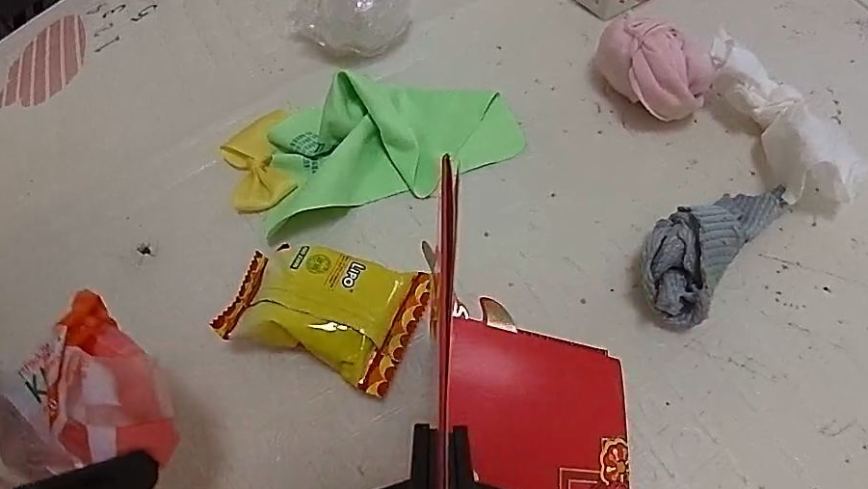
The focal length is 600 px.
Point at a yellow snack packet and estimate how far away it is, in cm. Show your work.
Location: (354, 312)
Opposite edges: (246, 275), (409, 338)
Size in the image = √((409 - 246)² + (338 - 275)²) = 175 px
Actual size ≈ 8.1 cm
Depth = focal length × actual size / size in the image = 600 × 8.1 / 175 = 27.8 cm
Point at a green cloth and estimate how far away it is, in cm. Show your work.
Location: (376, 142)
Opposite edges: (272, 165), (503, 101)
Size in the image = √((503 - 272)² + (165 - 101)²) = 240 px
Actual size ≈ 13.9 cm
Depth = focal length × actual size / size in the image = 600 × 13.9 / 240 = 34.8 cm
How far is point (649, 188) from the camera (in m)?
0.30
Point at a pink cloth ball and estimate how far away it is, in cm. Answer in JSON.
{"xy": [648, 59], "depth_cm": 28.7}
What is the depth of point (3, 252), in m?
0.32
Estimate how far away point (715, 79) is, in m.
0.30
